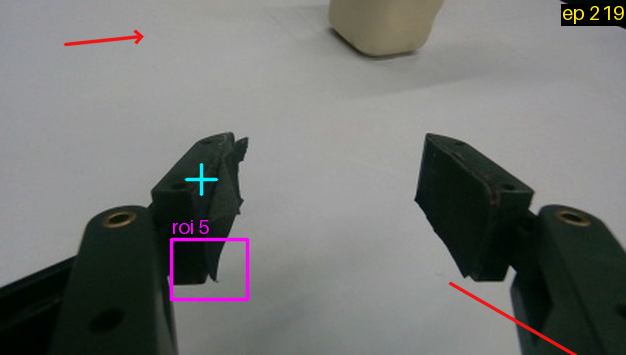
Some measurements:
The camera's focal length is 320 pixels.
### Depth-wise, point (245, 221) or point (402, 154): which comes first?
Point (245, 221) is the nearer one.

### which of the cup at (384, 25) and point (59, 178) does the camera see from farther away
That would be the cup at (384, 25).

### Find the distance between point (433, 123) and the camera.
I'd estimate 24.1 cm.

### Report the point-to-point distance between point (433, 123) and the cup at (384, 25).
~9.6 cm

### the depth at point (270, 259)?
About 14.6 cm from the camera.

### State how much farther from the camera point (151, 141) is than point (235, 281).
Roughly 4.8 cm farther from the camera.

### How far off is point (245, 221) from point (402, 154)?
My estimate is 11.2 cm.

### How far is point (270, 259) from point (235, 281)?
Estimated: 1.8 cm.

